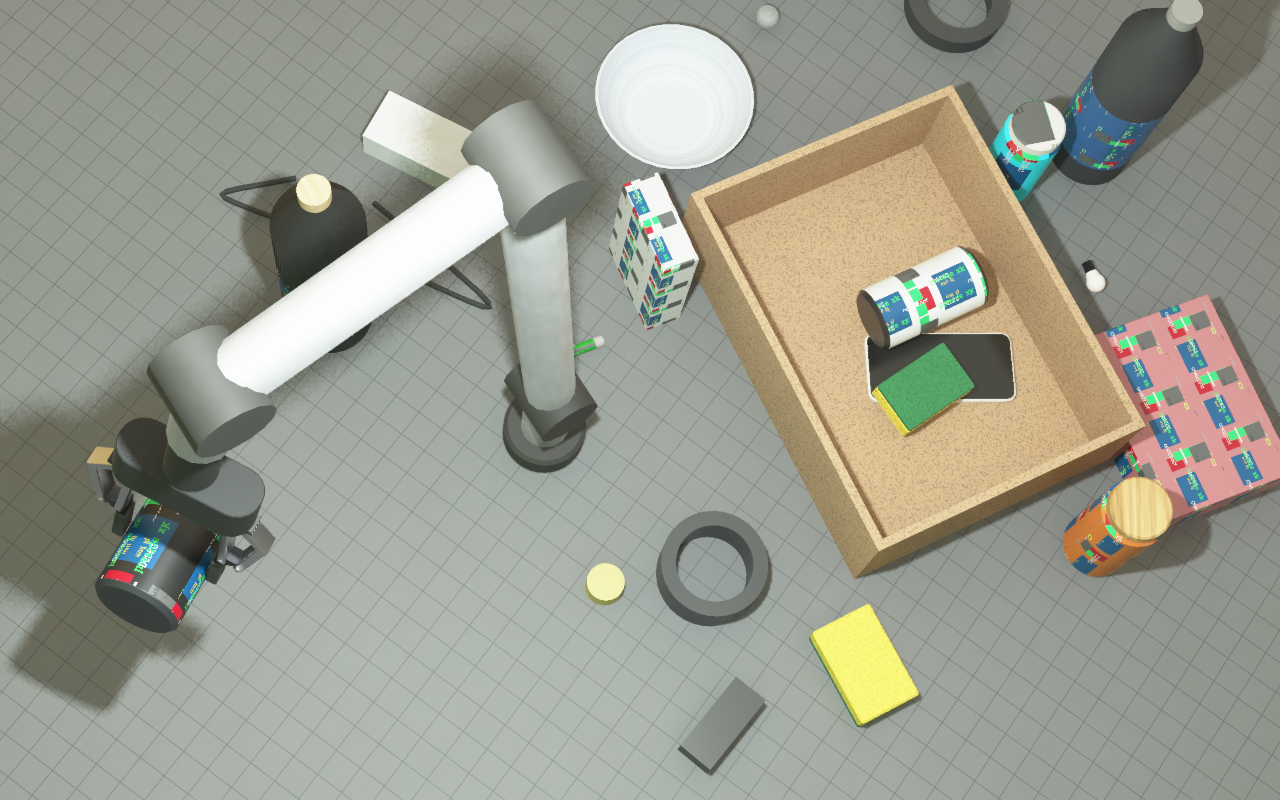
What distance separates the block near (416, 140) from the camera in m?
~2.14 m.
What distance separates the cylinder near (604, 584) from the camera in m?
~2.04 m.
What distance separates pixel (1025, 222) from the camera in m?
~2.09 m.
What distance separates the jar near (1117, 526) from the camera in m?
~1.97 m.
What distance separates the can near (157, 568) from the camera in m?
~1.65 m.
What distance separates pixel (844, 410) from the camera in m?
~2.14 m.
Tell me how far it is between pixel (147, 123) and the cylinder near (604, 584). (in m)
~0.68 m.
